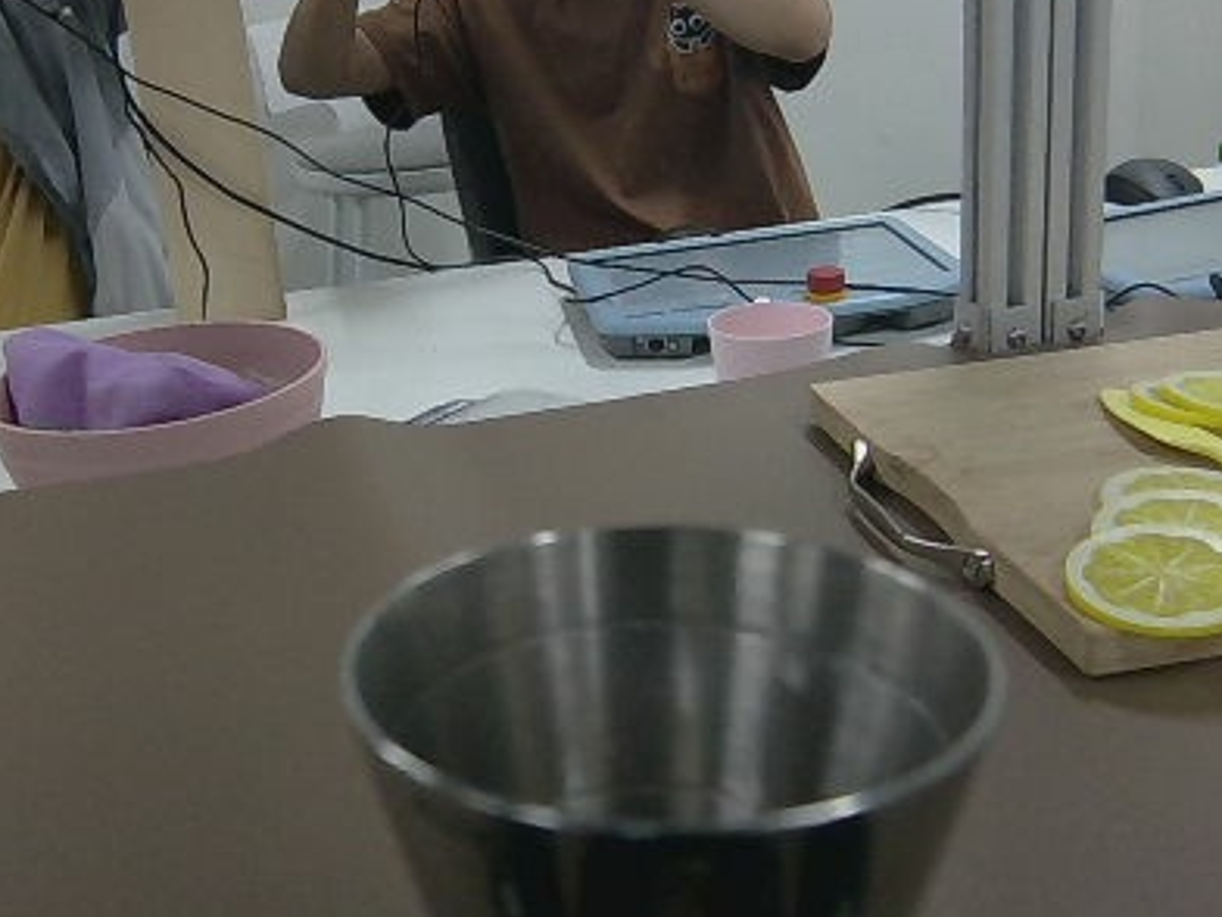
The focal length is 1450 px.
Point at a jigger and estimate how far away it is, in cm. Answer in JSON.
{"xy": [671, 756], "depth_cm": 17.1}
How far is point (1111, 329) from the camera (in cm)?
72.5
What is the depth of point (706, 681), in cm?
17.7
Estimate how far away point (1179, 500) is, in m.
0.49
